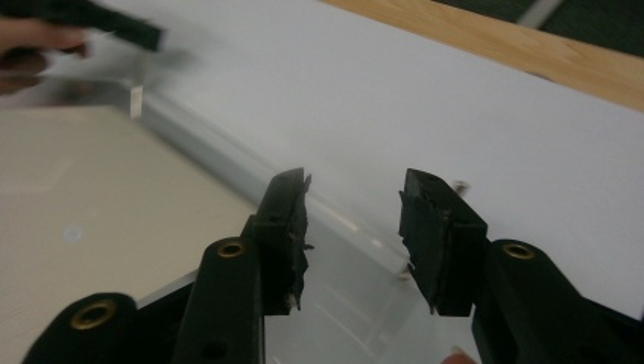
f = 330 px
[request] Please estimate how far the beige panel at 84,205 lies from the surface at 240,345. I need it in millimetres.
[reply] About 276 millimetres.
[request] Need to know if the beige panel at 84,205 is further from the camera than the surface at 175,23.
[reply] No
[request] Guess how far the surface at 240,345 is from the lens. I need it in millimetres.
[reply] The camera is 49 millimetres from the surface at 240,345.
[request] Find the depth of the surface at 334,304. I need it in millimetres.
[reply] That's 202 millimetres.
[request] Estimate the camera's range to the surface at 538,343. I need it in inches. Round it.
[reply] Close to 2 inches.
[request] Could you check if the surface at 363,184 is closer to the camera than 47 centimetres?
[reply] Yes
